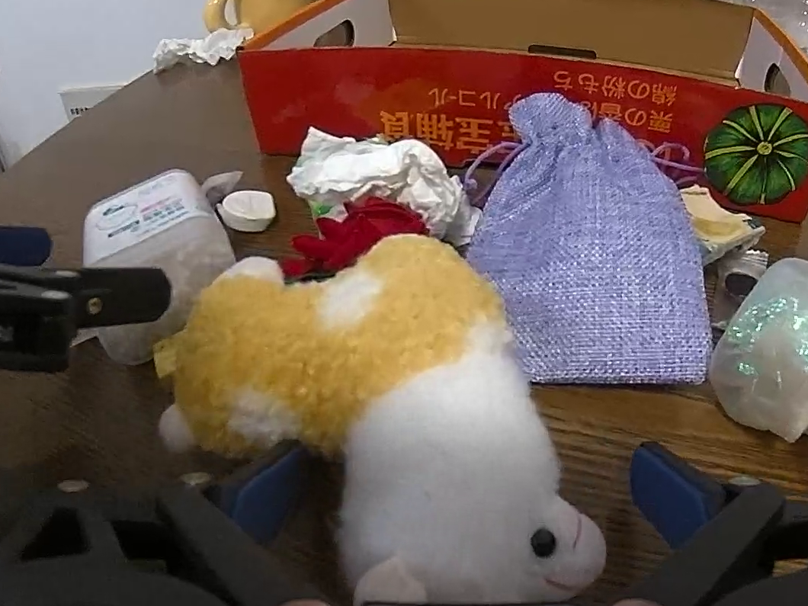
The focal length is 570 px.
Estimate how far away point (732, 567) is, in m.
0.07
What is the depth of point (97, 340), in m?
0.22
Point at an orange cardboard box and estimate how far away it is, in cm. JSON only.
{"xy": [402, 55], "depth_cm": 26.4}
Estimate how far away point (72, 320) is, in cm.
11.6
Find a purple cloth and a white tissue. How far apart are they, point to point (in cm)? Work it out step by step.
Purple cloth: at (584, 237), depth ≈ 20.4 cm
White tissue: at (338, 168), depth ≈ 20.8 cm
Difference in the image plane ≈ 9.6 cm
Depth difference = 20.8 - 20.4 = 0.4 cm
Distance = √(difference in the image plane² + depth difference²) = √(9.6² + 0.4²) = 9.6 cm
